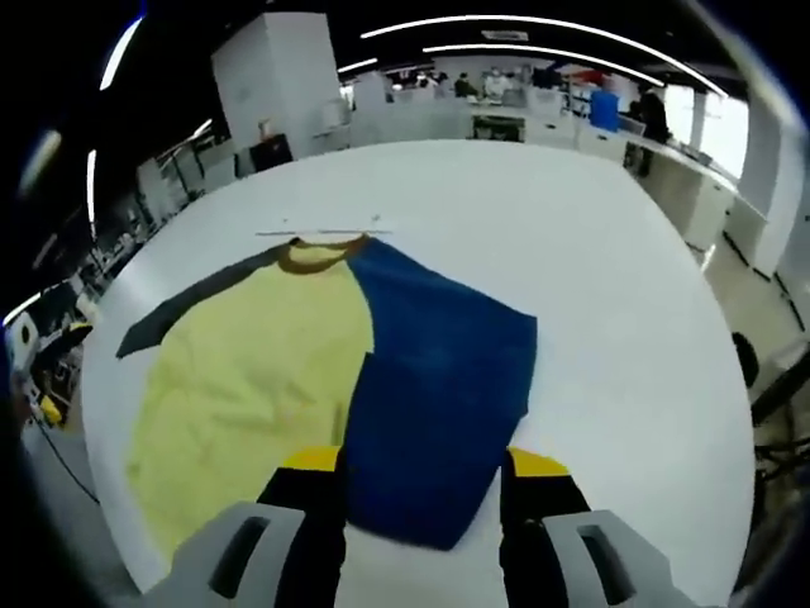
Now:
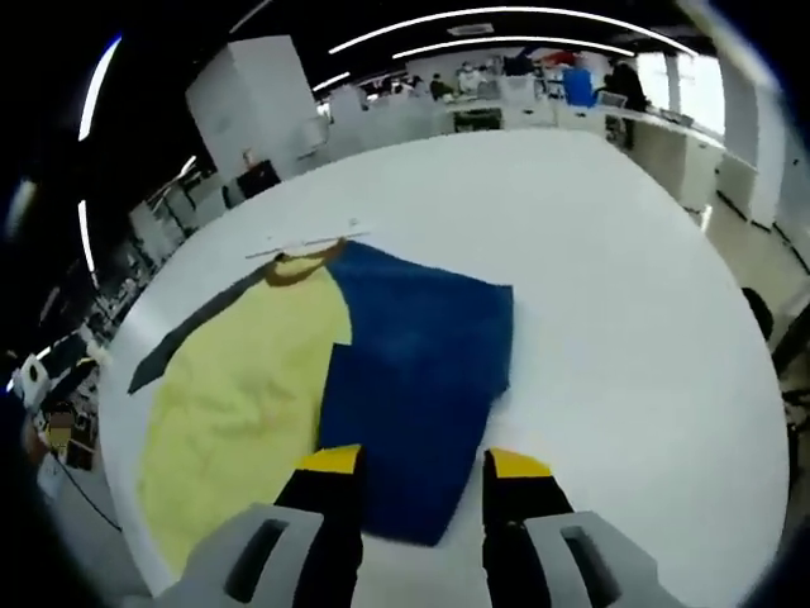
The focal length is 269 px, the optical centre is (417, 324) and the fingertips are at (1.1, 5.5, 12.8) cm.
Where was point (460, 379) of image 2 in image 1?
[485, 400]
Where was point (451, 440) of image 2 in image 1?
[472, 455]
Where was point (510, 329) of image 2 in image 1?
[533, 361]
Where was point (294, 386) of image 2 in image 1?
[312, 387]
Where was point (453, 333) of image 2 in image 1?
[479, 354]
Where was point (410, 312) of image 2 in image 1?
[436, 325]
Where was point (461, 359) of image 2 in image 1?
[486, 381]
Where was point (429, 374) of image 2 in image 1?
[454, 392]
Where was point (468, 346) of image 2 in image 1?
[494, 369]
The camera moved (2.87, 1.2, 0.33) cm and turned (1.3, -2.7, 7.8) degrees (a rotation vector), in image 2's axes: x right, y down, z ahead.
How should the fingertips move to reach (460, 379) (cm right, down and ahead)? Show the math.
Same point in image 1: (485, 400)
Lens distortion: too large to triangulate
Estimated depth ≈ 14.4 cm
Right of the camera = (x − centre x) × depth / focal length = (460 − 417) × 14.4 / 269 = 2.3 cm
Down from the camera = (y − centre y) × depth / focal length = (379 − 324) × 14.4 / 269 = 2.9 cm
Offset = (right, down, depth) − fingertips = (2.3, 2.9, 14.4) − (1.1, 5.5, 12.8) = (1.2, -2.6, 1.6) cm
Between the fingers? no
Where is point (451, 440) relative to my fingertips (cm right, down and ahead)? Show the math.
Same point in image 1: (472, 455)
Lens distortion: too large to triangulate
Estimated depth ≈ 12.6 cm
Right of the camera ≈ 1.7 cm
Down from the camera ≈ 5.8 cm
Offset = (right, down, depth) − fingertips = (1.7, 5.8, 12.6) − (1.1, 5.5, 12.8) = (0.6, 0.3, -0.2) cm
Between the fingers? yes
